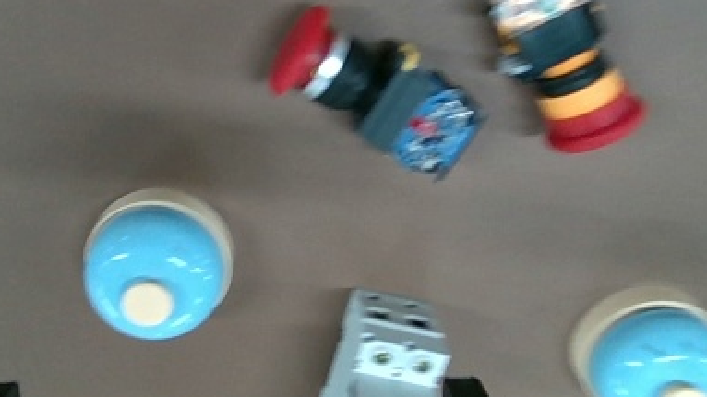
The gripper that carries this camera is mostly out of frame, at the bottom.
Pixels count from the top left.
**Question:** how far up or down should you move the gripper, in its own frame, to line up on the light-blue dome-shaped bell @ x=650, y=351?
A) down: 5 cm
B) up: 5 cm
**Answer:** A) down: 5 cm

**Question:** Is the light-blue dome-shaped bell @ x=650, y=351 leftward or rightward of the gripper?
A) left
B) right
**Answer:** B) right

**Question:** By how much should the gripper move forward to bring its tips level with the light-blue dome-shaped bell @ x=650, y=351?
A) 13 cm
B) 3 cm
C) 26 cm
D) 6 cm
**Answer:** A) 13 cm

